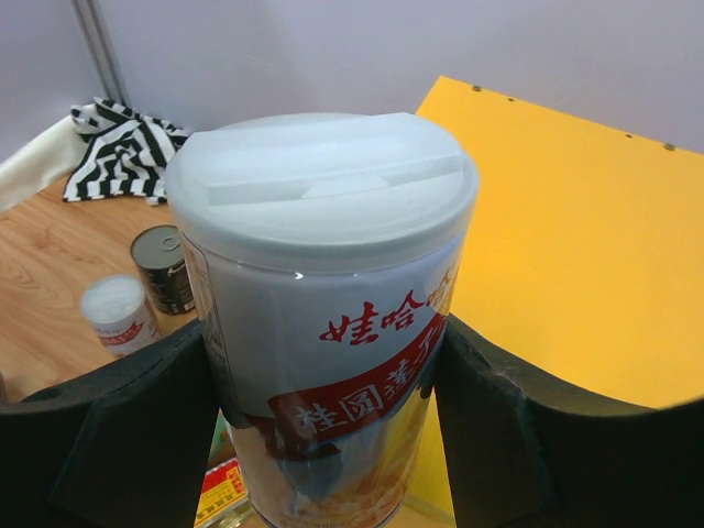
Input: What distance is there between the dark can at (x=163, y=267) and the small white-lidded can at (x=119, y=310) in m?
Output: 0.079
Input: Find the distance between the small white-lidded can at (x=119, y=310) and the camera. Answer in m.
Output: 0.466
Input: How far does the camera sit from the tall white-lidded can at (x=331, y=319) in m?
Output: 0.080
Input: What is the distance between the camera and the dark can at (x=163, y=267) in m?
Output: 0.526
Input: Tell me how far into the scene the spot at pixel (x=626, y=217) sits, measured from the camera. Answer in m.
Output: 0.292
Input: i need the depth for the spot at pixel (x=262, y=479)
Answer in m.
Output: 0.121
Input: How far is it from the spot at pixel (x=626, y=217) over to the tall white-lidded can at (x=331, y=319) in m?
Output: 0.291
